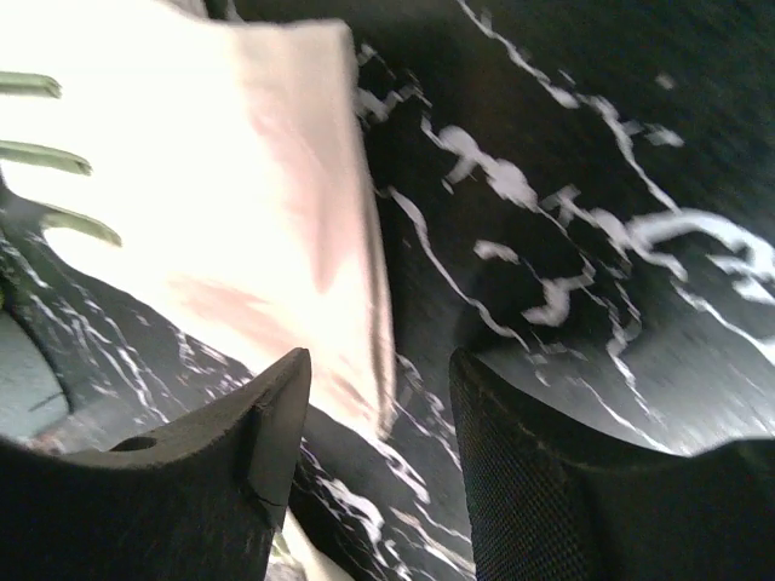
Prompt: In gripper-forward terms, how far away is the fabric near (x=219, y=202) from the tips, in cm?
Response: About 5.4 centimeters

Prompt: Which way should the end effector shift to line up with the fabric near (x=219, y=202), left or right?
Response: Left

